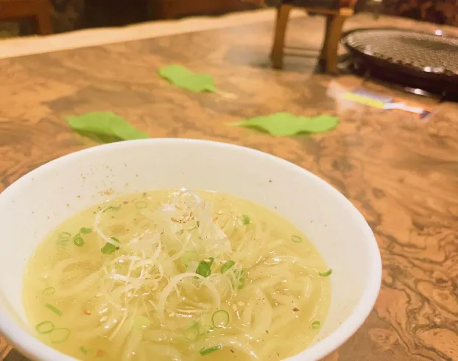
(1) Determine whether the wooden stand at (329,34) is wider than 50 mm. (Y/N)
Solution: Y
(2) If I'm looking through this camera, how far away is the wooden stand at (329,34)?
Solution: 1069 mm
